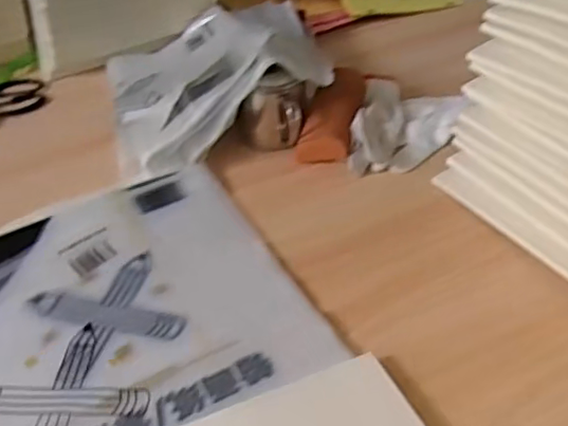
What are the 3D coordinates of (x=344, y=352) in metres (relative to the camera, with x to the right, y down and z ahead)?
(0.050, 0.118, 0.541)

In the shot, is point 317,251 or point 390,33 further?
point 390,33

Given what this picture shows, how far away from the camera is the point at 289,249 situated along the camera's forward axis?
25.65 inches

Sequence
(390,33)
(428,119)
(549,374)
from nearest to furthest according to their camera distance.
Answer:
(549,374), (428,119), (390,33)

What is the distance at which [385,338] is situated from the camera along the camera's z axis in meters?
0.567

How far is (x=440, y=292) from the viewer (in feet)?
1.993

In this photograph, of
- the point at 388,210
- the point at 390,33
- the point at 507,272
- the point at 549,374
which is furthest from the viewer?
the point at 390,33

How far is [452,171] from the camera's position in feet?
2.349

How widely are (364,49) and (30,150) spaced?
52.0 cm

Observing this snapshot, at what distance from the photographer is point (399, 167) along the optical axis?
2.464 feet

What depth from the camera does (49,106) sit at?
878 mm

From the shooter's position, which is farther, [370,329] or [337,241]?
[337,241]

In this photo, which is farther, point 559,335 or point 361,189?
point 361,189

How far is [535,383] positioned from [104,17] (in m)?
0.749

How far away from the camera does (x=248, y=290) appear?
59.9 centimetres

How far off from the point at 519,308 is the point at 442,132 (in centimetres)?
27.3

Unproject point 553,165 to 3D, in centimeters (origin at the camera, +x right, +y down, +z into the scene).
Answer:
(24.5, -4.3, 59.9)

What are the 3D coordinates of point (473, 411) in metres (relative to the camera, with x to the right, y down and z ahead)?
(0.147, 0.155, 0.507)

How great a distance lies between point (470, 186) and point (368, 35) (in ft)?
1.368

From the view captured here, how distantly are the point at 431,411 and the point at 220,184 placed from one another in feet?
1.131

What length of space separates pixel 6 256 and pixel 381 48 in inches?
25.45

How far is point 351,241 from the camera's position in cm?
67.0

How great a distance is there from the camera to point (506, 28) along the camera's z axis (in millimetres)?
585
